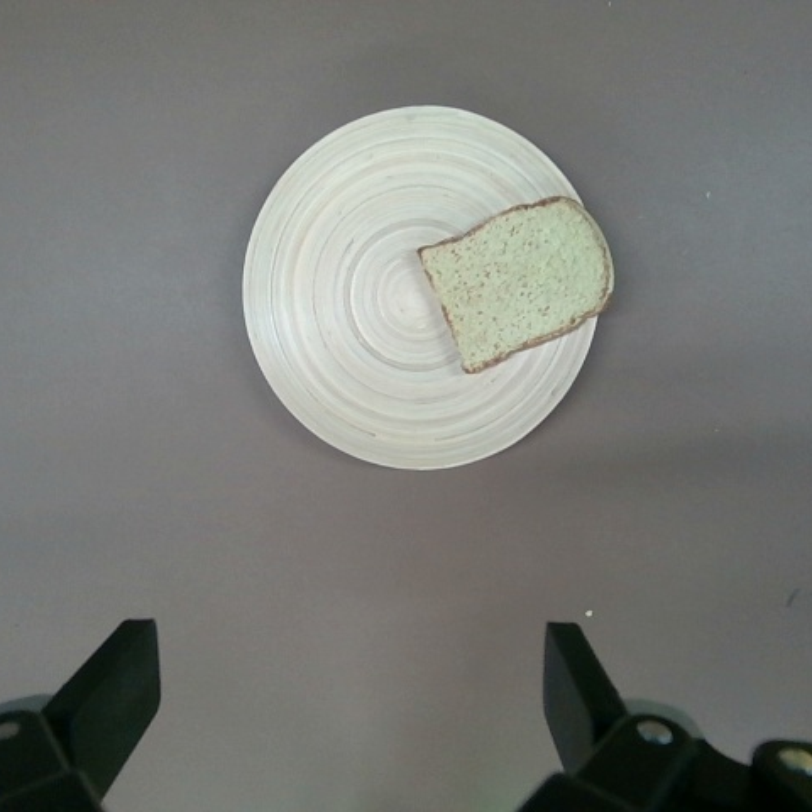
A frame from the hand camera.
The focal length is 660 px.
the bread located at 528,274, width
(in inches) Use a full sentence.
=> The bread located at 528,274 is roughly 5.6 inches across.
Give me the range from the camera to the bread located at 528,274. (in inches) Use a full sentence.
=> The bread located at 528,274 is at a depth of 21.1 inches.
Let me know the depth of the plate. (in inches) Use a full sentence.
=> From the lens, the plate is about 23.2 inches away.
